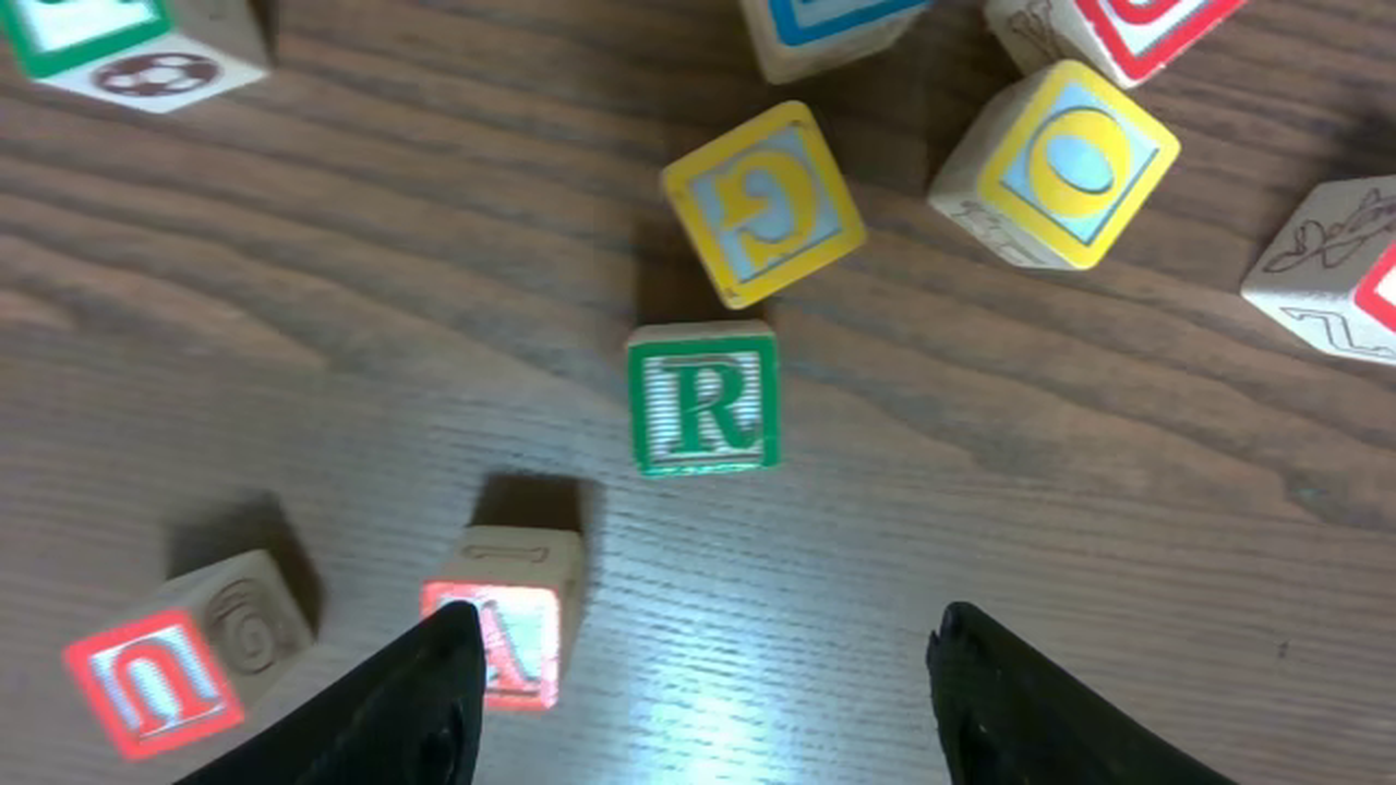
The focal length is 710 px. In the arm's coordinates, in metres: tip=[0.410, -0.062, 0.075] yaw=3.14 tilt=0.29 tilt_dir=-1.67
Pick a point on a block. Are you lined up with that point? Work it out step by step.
Block: at (513, 622)
Spot straight below the gripper: (689, 473)
Gap right in the image ~ -0.038 m
Gap up in the image ~ -0.025 m
Image right, in the arm's axes = (cos(yaw), sin(yaw)) = (cos(3.14), sin(3.14)) = (-1.000, 0.002)
Image up, in the arm's axes = (-sin(yaw), cos(yaw)) = (-0.002, -1.000)
Move = gap right * image right + gap up * image up = -0.038 * (-1.000, 0.002) + (-0.025) * (-0.002, -1.000) = (0.038, 0.025) m
Goal = tip + move = (0.410, -0.062) + (0.038, 0.025) = (0.448, -0.037) m
Distance to move = sqrt(0.038**2 + 0.025**2) = 0.045 m
Lined up (within 0.02 m)? 0.045 >= 0.02, so no
